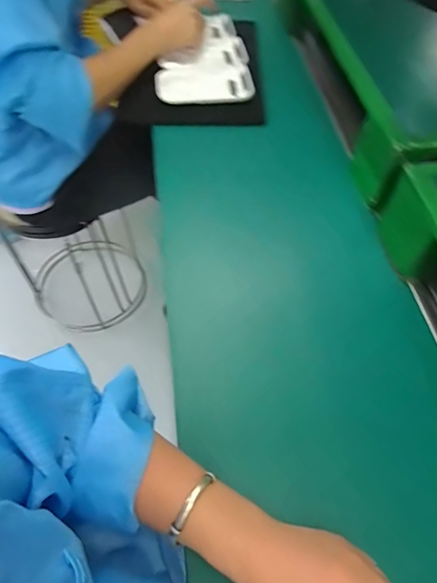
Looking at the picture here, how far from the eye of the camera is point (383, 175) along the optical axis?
1.657 ft

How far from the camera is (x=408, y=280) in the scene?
0.496 m

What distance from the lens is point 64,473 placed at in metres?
0.308

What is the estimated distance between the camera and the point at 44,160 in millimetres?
747

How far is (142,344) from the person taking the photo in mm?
1342

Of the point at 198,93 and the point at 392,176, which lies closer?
the point at 392,176

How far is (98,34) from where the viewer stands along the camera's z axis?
81.0cm

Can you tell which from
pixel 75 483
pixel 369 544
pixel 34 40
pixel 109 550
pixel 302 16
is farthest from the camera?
pixel 302 16

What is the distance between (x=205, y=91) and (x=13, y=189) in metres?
0.412

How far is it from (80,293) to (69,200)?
2.402 feet

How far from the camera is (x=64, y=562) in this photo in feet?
0.824

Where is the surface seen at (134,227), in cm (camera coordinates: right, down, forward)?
(-28.2, -21.3, 133.0)

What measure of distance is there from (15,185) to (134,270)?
0.554 meters

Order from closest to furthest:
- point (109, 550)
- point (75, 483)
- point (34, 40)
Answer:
point (75, 483)
point (109, 550)
point (34, 40)

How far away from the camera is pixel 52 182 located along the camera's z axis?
30.47 inches

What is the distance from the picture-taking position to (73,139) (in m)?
0.641

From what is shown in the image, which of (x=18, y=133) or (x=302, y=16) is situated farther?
(x=302, y=16)

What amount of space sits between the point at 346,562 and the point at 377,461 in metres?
0.233

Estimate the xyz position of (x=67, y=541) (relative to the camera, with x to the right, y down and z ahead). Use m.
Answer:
(-0.099, 0.163, 0.260)

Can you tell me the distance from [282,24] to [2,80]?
573 millimetres

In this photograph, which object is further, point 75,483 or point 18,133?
point 18,133

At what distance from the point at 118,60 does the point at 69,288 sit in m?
0.963

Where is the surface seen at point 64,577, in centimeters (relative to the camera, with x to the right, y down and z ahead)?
(-9.5, 17.7, 24.6)
